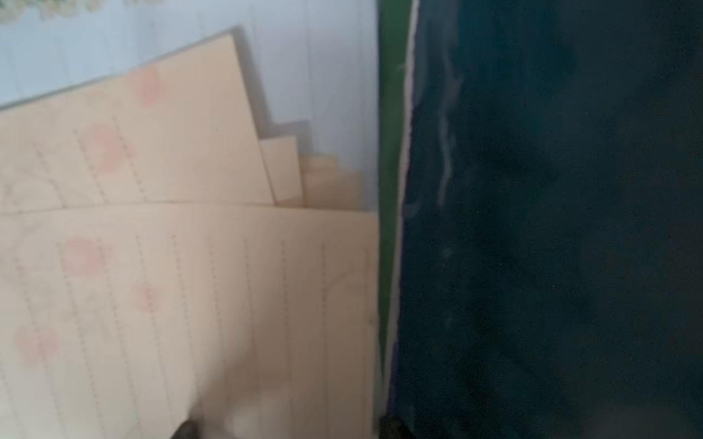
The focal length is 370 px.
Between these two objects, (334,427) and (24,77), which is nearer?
(24,77)

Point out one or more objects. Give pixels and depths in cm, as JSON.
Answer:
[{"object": "stationery paper", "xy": [73, 304], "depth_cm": 7.8}]

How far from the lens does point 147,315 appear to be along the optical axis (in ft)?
0.271

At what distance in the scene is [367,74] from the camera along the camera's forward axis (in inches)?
2.96

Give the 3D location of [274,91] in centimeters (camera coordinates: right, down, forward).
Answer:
(-1.6, -2.4, 7.3)

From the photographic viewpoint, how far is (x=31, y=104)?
0.205 feet

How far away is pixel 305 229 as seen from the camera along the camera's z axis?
8.4cm

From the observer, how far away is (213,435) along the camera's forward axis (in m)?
0.094

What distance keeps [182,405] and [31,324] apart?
4.1cm

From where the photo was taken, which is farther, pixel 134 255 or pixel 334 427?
pixel 334 427

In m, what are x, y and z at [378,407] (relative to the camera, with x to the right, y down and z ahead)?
(0.006, 0.046, 0.097)

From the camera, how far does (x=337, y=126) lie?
78mm

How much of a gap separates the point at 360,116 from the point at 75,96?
55 mm

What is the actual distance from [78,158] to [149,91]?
0.065 ft

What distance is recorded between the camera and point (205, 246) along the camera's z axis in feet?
0.265

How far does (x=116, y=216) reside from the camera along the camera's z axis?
7.3cm

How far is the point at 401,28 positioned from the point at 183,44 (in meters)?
0.041
